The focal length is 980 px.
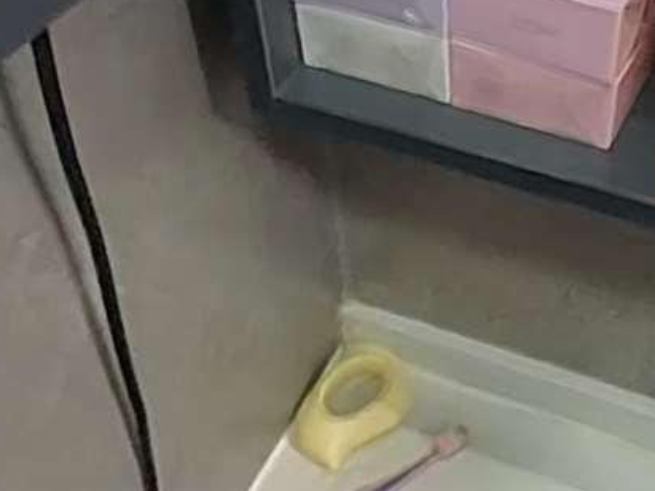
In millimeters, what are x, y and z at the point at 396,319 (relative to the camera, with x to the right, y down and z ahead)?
(54, 58, 758)

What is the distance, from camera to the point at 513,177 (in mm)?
447

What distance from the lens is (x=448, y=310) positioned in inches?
28.89

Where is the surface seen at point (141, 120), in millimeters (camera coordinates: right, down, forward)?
(-84, -57, 474)

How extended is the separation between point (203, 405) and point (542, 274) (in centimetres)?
23.6

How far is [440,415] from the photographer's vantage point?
0.735m

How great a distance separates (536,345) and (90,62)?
391 millimetres

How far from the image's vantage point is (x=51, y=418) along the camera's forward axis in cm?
48.1

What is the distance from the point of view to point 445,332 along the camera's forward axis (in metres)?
0.755

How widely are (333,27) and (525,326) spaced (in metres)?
0.310

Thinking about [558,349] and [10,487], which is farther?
[558,349]

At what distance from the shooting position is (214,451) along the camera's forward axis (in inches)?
25.77

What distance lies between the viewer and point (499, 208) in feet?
2.045

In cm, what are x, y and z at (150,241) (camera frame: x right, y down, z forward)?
(-8.6, -0.2, 50.9)

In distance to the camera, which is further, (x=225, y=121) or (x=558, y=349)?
(x=558, y=349)

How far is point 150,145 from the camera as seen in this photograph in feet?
1.592

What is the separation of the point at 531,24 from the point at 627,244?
0.236 metres

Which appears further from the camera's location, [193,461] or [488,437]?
[488,437]

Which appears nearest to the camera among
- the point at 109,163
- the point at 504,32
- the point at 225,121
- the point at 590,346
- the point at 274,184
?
the point at 504,32

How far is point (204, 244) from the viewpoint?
1.823ft

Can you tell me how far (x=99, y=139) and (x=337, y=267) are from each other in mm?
309

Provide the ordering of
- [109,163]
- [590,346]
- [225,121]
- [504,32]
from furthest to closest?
[590,346], [225,121], [109,163], [504,32]

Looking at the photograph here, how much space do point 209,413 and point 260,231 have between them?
0.121 m
